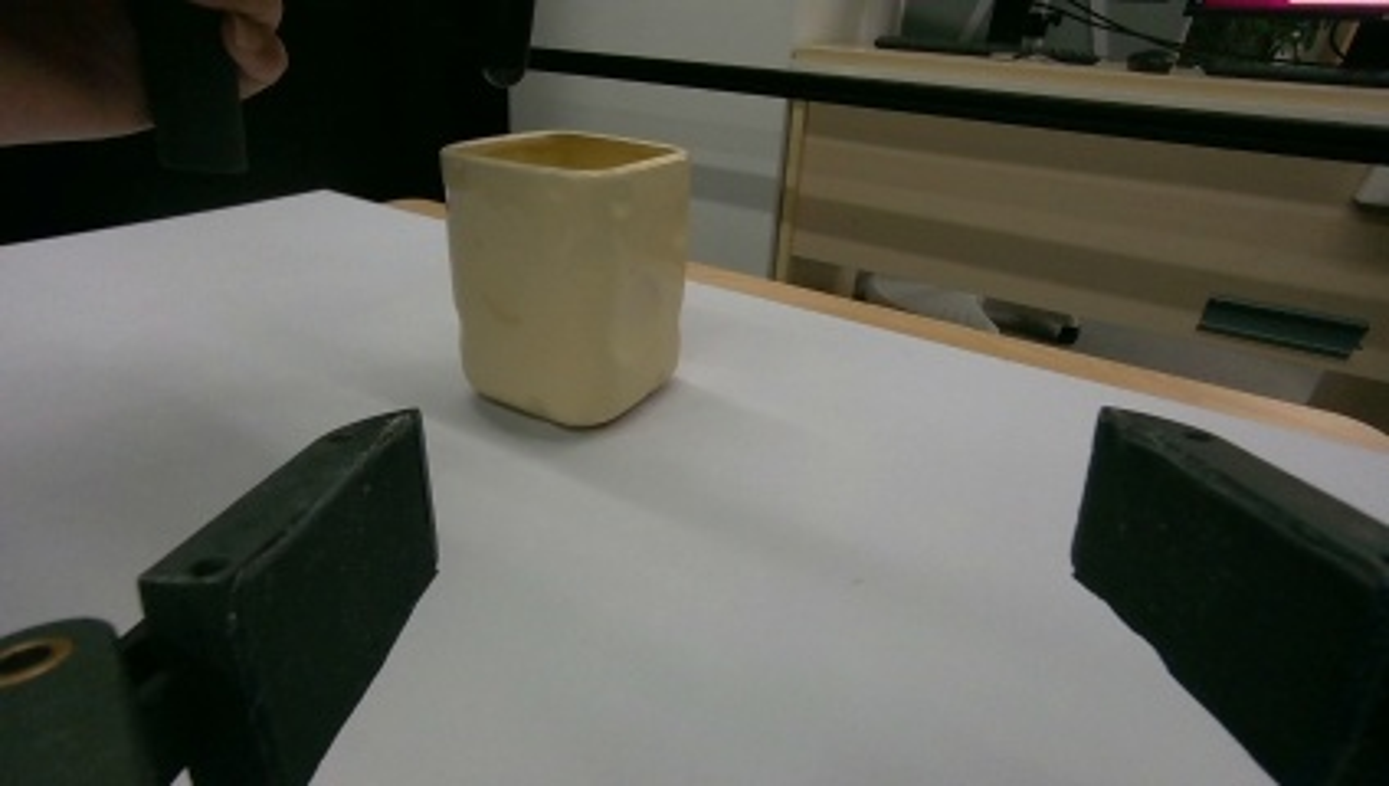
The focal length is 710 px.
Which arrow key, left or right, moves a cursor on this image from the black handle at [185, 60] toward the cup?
right

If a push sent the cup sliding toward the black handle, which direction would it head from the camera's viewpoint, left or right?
left

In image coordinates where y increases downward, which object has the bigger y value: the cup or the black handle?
the cup

